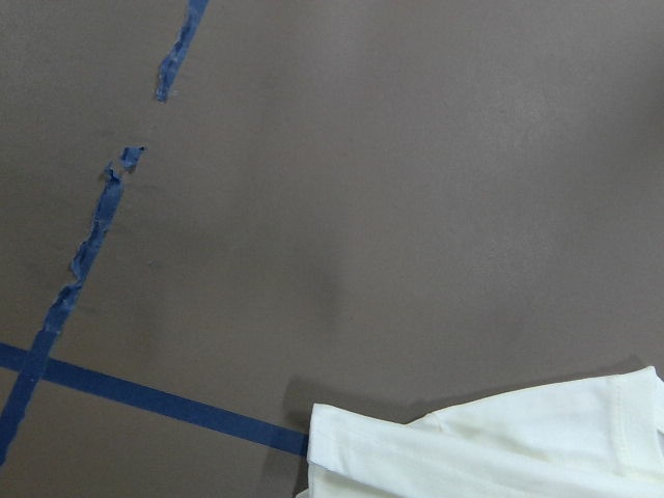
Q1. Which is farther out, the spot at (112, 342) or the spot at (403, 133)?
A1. The spot at (403, 133).

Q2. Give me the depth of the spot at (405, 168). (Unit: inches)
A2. 10.7in.

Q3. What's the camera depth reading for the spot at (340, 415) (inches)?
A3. 9.1in.

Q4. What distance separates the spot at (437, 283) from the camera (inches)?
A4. 10.2in.

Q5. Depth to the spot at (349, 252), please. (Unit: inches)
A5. 10.0in.

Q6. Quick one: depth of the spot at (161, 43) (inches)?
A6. 10.3in.

